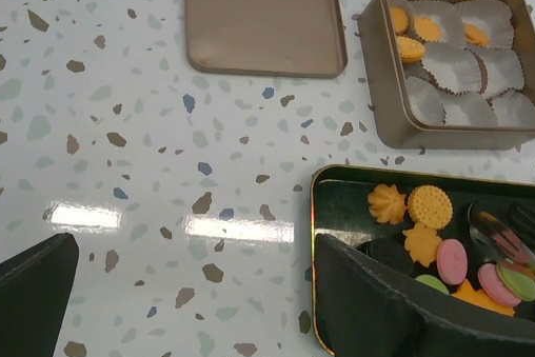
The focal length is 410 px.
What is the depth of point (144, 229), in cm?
38.5
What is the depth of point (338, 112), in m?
0.46
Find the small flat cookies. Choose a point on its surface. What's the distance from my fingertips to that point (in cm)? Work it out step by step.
Where the fingertips would meet: at (193, 241), depth ≈ 14.8 cm
Small flat cookies: at (429, 205), depth ≈ 42.4 cm
Ahead = object depth - fingertip depth = 42.4 - 14.8 = 27.6 cm
Right of the fingertips ≈ 22.9 cm
Down from the fingertips ≈ 0.9 cm
Total distance = √(ahead² + right² + down²) = √(27.6² + 22.9² + 0.9²) = 35.9 cm
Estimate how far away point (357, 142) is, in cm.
45.0
